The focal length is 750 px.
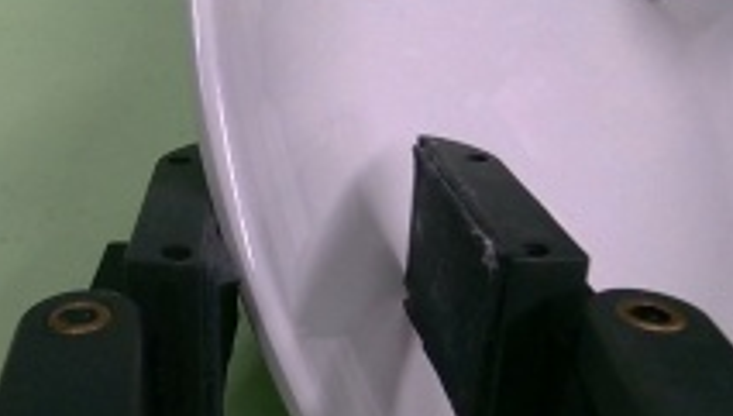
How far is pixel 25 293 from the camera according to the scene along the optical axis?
126mm

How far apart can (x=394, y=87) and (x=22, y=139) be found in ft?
0.244

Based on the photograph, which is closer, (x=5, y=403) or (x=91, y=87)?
(x=5, y=403)

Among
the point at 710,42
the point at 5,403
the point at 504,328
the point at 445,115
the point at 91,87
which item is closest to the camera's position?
the point at 5,403

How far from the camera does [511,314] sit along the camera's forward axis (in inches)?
3.10

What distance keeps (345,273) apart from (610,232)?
3.41 inches

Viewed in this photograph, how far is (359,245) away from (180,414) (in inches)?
1.37

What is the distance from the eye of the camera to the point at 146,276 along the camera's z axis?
0.074 meters

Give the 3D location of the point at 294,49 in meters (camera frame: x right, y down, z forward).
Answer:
(-0.010, -0.022, 0.102)

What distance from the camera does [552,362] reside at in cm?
8.1

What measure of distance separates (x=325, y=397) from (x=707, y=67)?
16.3 cm

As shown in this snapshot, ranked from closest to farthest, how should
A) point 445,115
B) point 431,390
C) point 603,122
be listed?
1. point 431,390
2. point 445,115
3. point 603,122

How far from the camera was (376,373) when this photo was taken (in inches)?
3.80

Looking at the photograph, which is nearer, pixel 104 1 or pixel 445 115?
pixel 445 115

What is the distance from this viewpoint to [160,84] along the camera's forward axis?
0.160 m

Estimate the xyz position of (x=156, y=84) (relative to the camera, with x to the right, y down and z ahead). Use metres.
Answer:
(-0.046, -0.027, 0.160)

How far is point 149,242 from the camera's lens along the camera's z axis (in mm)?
78

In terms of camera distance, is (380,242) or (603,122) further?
(603,122)

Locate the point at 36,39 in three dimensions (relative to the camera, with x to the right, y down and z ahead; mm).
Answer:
(-70, -36, 152)

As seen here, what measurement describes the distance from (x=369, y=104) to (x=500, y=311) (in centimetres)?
4.5

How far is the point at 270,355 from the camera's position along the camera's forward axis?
83mm

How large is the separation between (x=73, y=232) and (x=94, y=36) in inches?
1.93

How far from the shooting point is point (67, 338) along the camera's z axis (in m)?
0.066
